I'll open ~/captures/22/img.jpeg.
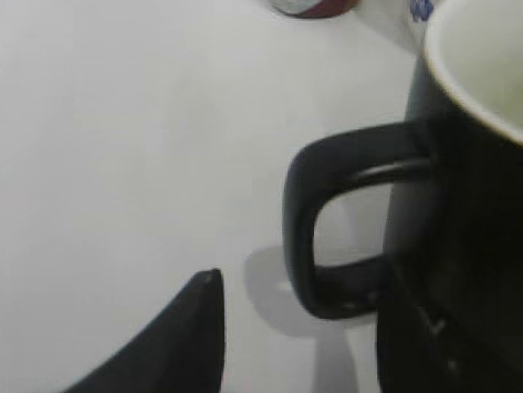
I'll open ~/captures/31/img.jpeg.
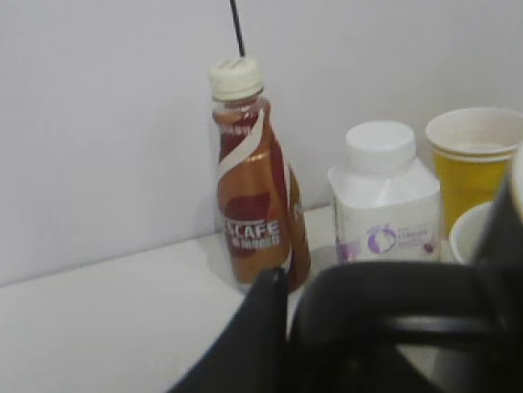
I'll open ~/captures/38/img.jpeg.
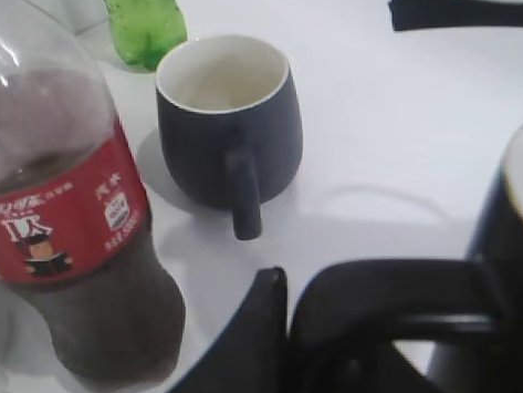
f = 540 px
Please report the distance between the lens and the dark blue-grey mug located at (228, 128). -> About 290mm
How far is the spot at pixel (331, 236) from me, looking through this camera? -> About 329mm
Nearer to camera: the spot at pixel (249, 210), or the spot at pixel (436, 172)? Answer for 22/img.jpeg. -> The spot at pixel (436, 172)
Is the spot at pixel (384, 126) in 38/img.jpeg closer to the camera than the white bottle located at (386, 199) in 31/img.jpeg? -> No
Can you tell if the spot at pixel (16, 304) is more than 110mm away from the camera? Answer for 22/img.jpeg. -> Yes
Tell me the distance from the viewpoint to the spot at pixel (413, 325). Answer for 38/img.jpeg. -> About 75mm
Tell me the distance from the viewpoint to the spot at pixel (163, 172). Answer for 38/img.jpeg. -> About 379mm
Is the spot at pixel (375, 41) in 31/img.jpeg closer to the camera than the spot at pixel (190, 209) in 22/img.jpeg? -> No
